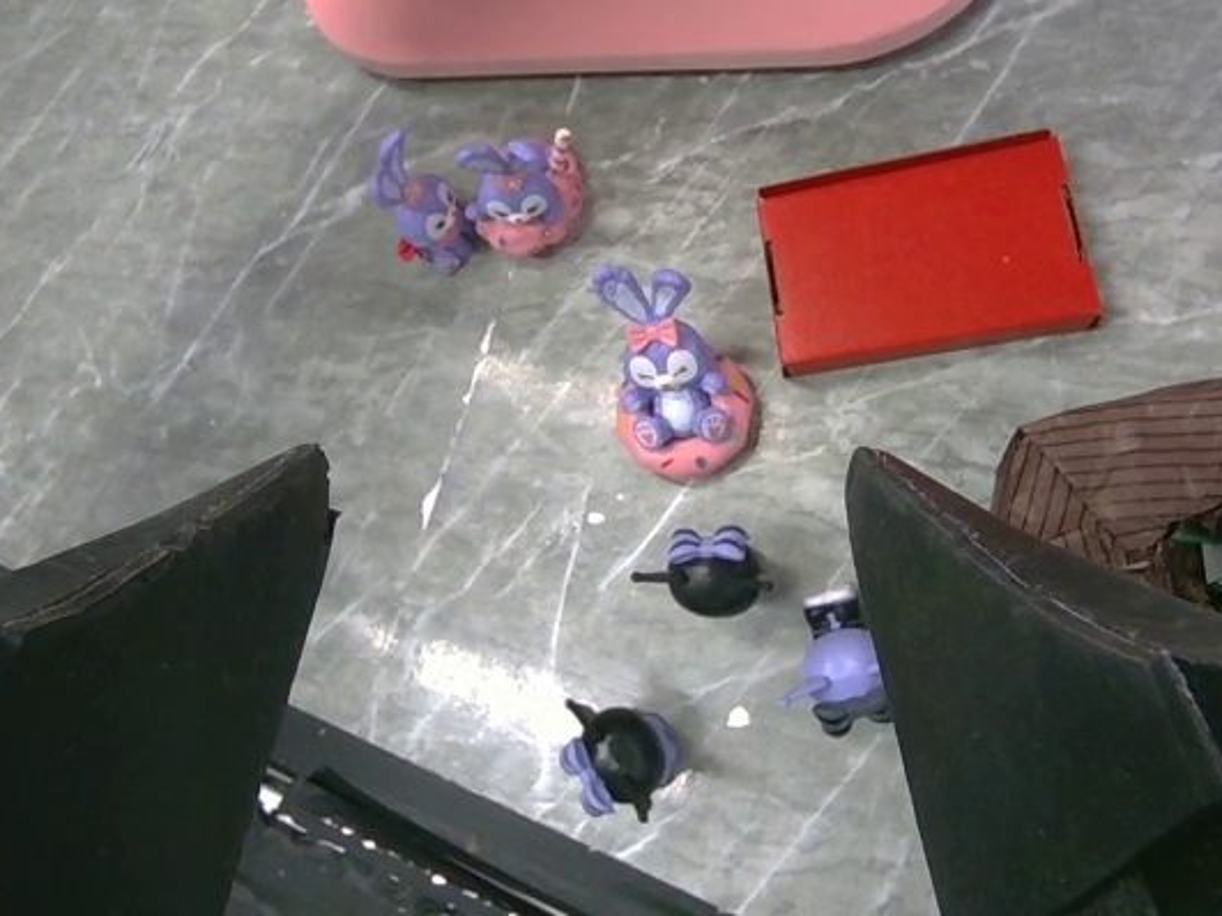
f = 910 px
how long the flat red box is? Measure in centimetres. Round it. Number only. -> 13
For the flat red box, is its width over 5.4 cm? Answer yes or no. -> yes
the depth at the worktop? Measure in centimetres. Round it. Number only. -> 54
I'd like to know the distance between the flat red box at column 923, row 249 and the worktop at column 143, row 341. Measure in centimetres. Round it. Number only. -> 44
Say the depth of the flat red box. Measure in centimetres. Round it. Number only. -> 38
